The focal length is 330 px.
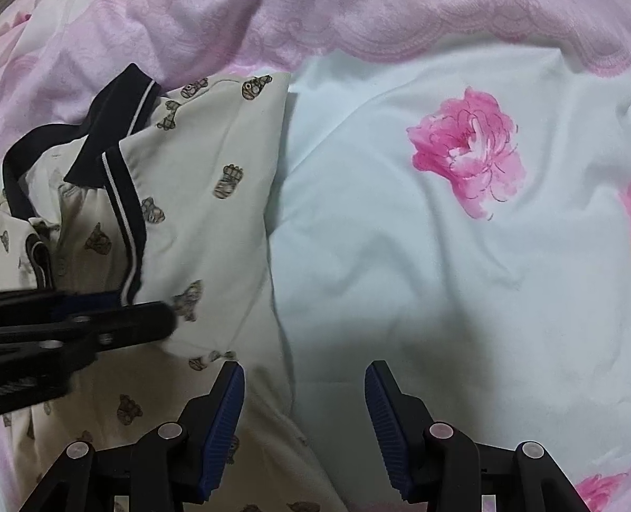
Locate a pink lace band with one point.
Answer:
(352, 10)

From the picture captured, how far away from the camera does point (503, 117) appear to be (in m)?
0.14

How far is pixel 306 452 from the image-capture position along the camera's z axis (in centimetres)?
13.9

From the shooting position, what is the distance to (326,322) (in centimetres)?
15.1

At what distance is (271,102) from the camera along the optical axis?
0.566 feet

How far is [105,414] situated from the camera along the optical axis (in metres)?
0.15

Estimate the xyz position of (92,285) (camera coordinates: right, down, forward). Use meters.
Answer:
(-0.134, 0.016, 0.163)

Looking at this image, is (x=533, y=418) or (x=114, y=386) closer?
(x=533, y=418)

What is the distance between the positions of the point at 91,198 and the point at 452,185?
0.676 feet

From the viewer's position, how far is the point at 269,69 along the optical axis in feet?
0.61

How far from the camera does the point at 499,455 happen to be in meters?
0.06

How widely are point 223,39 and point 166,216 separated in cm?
12.3

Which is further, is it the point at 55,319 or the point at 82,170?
the point at 82,170

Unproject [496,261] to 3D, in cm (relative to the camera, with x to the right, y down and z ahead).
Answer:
(8.3, 0.1, 13.4)

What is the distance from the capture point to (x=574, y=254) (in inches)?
5.00

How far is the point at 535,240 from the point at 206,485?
16.4 centimetres

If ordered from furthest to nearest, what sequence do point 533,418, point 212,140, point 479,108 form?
point 212,140 → point 479,108 → point 533,418

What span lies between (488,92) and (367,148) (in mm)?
76
